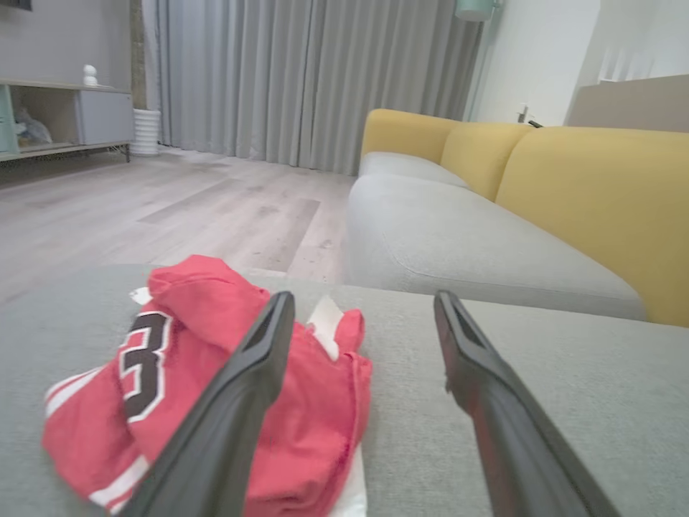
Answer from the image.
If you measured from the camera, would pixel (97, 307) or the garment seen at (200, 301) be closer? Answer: garment seen at (200, 301)
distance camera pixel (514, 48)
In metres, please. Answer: 2.391
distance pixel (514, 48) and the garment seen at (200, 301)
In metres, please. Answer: 2.922
